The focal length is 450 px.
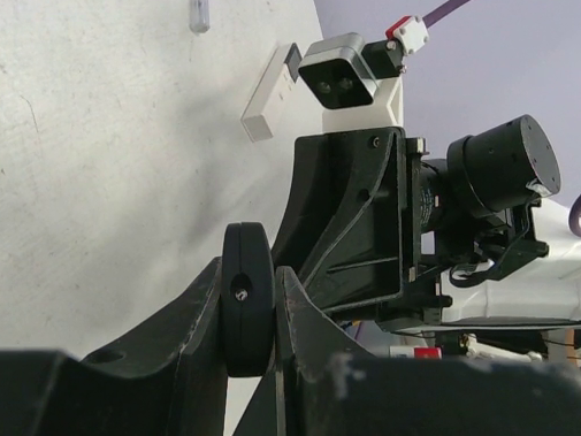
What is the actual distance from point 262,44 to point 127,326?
357 mm

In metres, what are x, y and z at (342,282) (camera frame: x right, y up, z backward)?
(0.029, -0.036, -0.255)

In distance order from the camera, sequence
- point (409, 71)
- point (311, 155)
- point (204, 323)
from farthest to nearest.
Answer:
point (409, 71)
point (311, 155)
point (204, 323)

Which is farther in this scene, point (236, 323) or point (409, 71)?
point (409, 71)

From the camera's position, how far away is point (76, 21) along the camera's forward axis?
0.269m

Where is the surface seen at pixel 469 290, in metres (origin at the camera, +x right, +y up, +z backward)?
(0.189, -0.076, -0.484)

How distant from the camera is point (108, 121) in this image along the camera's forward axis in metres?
0.285

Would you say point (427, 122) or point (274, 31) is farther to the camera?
point (427, 122)

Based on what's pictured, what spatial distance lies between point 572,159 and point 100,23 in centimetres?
71.0

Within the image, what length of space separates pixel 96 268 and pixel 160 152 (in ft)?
0.340

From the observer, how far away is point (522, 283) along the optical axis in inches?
18.27

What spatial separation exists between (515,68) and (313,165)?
1.765 ft

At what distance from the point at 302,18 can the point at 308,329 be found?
0.622 metres

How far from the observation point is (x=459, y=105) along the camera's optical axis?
72.9cm

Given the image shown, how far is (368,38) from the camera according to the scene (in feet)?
2.354

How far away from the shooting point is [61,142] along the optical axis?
251 millimetres

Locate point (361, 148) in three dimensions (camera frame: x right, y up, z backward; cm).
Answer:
(4.1, 4.0, -26.7)

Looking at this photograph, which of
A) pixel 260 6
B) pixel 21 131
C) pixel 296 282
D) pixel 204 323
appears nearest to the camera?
pixel 204 323

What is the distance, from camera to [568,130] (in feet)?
2.300

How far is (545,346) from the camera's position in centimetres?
88.4

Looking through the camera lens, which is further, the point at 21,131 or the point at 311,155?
the point at 311,155

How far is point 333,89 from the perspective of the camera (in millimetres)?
283

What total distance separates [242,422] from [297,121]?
1.169ft
